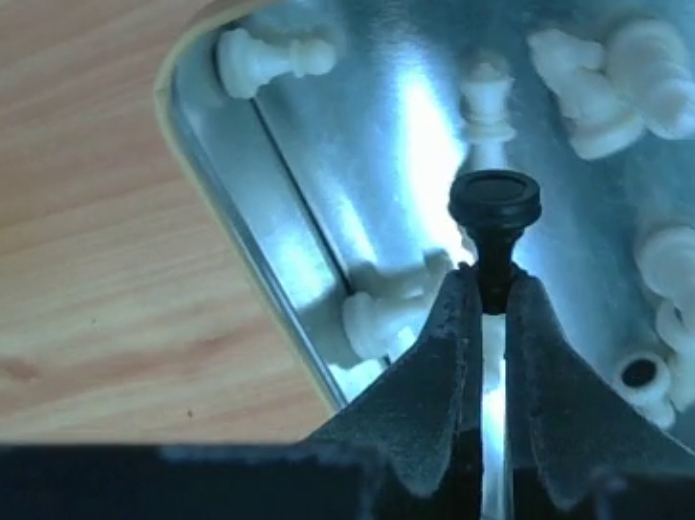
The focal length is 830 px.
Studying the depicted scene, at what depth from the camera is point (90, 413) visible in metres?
0.265

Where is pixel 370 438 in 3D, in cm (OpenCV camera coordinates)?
(0.2, 1.7, 8.1)

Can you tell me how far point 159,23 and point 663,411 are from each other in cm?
16.7

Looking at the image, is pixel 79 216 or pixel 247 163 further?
pixel 79 216

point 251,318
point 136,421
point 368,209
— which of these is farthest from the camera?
point 136,421

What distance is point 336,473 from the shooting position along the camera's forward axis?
35 mm

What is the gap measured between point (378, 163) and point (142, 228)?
0.068 meters

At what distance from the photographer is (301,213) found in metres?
0.213

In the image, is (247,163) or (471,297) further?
(247,163)

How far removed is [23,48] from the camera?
21.5cm

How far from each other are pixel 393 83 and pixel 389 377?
11.5cm

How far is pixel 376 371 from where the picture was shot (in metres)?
0.217

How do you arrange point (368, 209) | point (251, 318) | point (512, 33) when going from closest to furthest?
point (512, 33) → point (368, 209) → point (251, 318)

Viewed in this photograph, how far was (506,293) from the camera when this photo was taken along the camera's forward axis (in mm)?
128

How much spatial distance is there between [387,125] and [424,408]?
0.125m

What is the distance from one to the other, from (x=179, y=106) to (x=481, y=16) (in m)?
0.073

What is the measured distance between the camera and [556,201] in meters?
0.208

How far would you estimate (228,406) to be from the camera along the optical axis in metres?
0.258

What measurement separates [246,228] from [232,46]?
4.1cm

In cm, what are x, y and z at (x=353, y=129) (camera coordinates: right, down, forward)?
(0.2, -3.2, 20.5)

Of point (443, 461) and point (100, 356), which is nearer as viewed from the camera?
point (443, 461)

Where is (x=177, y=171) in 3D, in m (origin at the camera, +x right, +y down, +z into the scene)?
(-0.043, -0.023, 0.225)

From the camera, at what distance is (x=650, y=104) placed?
18.1 cm
